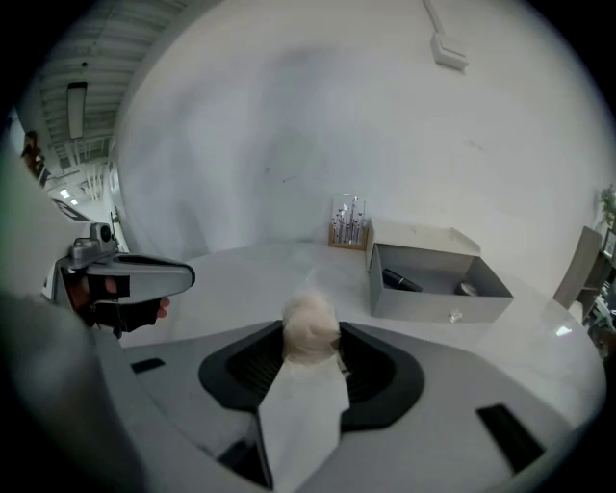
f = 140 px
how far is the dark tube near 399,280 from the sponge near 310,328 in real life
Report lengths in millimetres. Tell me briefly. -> approx 198 millimetres
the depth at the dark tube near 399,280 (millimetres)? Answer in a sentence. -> The camera is 215 millimetres from the dark tube near 399,280.
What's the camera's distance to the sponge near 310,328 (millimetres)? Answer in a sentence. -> It's about 85 millimetres away.
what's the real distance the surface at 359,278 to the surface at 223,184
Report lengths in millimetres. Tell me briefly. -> Approximately 543 millimetres.
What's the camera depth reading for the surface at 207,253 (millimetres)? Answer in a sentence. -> I'd say 638 millimetres.
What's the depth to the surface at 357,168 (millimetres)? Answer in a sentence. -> It's roughly 328 millimetres from the lens.
